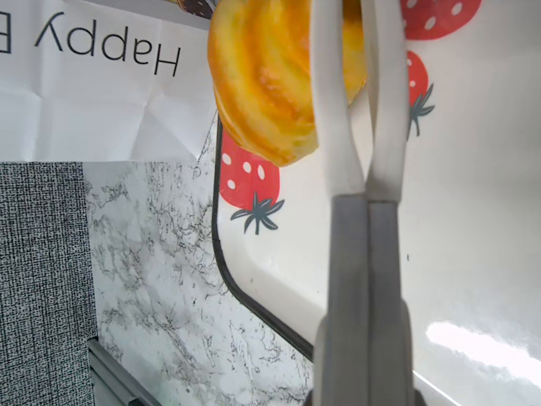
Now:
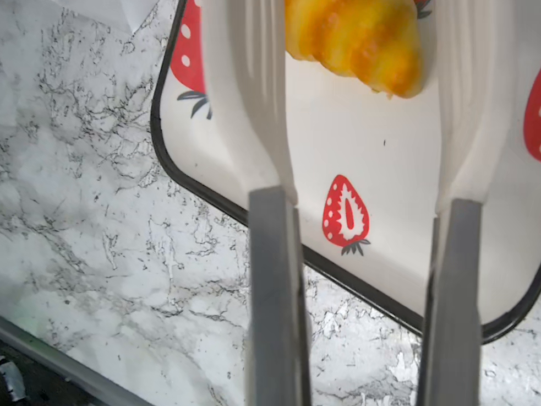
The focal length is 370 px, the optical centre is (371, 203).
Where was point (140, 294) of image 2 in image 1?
[233, 392]
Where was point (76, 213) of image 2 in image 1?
[183, 315]
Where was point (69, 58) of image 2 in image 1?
[163, 184]
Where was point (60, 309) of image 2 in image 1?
[184, 396]
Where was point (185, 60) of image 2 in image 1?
[231, 183]
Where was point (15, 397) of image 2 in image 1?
out of view
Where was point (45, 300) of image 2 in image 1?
[175, 387]
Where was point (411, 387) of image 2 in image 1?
out of view
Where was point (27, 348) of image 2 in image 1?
out of view
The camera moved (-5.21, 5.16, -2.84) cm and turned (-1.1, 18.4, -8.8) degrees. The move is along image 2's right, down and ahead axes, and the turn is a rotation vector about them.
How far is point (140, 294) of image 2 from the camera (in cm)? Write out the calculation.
In image 1: (233, 392)
Lens distortion: small, but non-square pixels can throw off triangulation
Depth ≈ 29.4 cm
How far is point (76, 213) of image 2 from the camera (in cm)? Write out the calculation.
In image 1: (183, 315)
Lens distortion: small, but non-square pixels can throw off triangulation
Depth ≈ 32.2 cm
